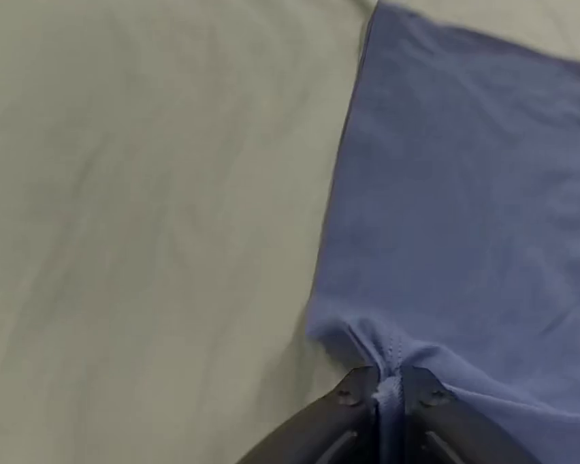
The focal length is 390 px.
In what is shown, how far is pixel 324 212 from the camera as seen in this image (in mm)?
230

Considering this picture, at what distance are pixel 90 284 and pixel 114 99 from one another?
0.530ft

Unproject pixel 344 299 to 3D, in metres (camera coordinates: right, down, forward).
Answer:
(0.028, 0.036, 0.201)

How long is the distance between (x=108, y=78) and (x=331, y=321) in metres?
0.28

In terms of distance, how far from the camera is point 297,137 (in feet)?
0.86

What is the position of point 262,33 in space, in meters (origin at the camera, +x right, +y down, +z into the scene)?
(-0.033, -0.182, 0.332)

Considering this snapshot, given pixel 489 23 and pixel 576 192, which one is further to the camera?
pixel 489 23

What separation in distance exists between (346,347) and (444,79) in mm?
234

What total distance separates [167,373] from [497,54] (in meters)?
0.38

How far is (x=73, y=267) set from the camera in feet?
0.72

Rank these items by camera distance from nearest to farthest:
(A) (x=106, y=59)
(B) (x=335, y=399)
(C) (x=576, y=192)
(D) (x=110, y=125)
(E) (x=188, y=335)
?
1. (B) (x=335, y=399)
2. (E) (x=188, y=335)
3. (C) (x=576, y=192)
4. (D) (x=110, y=125)
5. (A) (x=106, y=59)

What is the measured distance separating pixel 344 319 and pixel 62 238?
18.5 cm

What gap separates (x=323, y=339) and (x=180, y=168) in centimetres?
14.4

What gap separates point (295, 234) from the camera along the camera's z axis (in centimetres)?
22.4

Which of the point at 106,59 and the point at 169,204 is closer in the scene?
the point at 169,204

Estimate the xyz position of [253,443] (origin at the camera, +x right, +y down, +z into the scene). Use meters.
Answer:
(-0.022, 0.100, 0.169)

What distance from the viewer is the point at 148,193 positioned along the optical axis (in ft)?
0.80

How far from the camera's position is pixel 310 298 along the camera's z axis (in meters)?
0.20

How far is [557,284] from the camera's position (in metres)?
0.19

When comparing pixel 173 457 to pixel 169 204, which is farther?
pixel 169 204

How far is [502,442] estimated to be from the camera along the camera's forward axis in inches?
2.52

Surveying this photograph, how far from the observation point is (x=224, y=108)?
28.0 centimetres

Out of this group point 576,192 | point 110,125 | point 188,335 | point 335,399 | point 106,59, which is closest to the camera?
point 335,399
